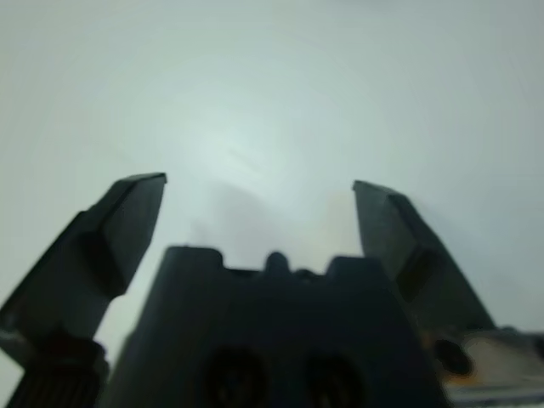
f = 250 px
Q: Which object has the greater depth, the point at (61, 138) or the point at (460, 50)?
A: the point at (61, 138)
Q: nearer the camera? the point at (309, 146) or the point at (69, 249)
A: the point at (69, 249)
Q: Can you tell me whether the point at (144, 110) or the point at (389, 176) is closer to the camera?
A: the point at (389, 176)
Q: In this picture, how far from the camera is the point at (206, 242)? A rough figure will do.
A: ~16cm
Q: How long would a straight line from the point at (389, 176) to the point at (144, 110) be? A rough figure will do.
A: ~16cm
